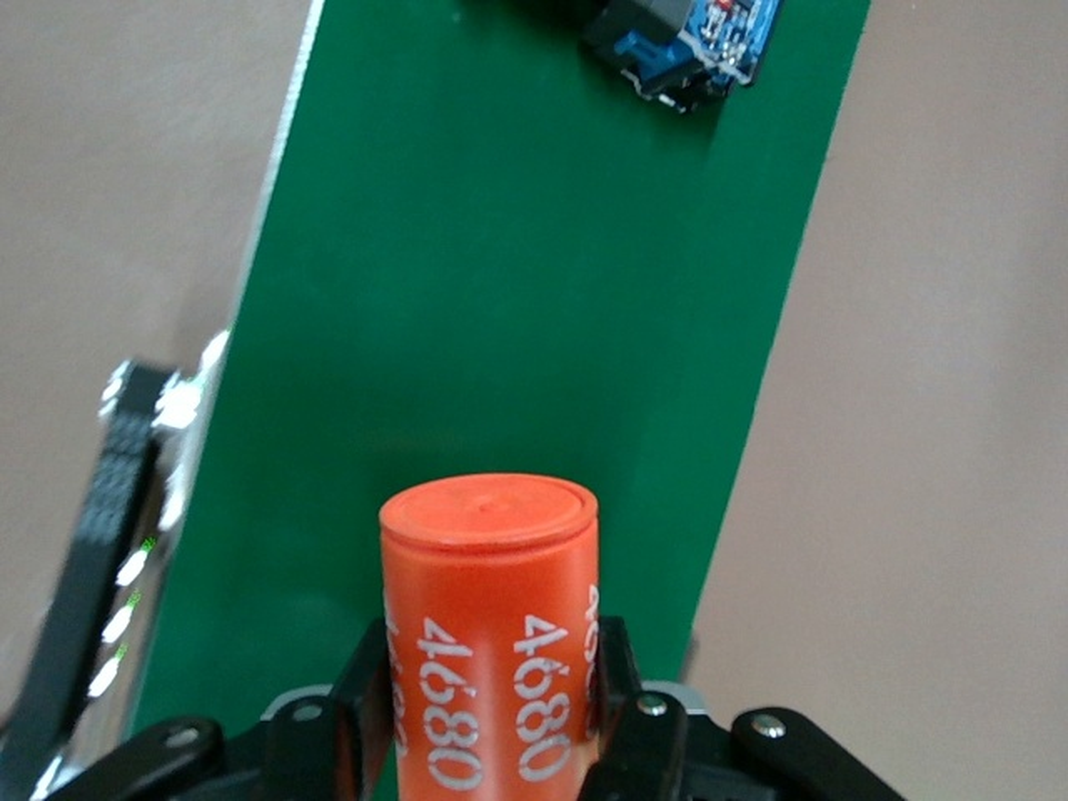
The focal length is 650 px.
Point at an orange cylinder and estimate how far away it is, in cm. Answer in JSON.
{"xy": [488, 554], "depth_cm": 11.3}
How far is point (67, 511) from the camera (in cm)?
20.5
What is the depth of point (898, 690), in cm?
33.4
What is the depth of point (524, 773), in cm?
11.9
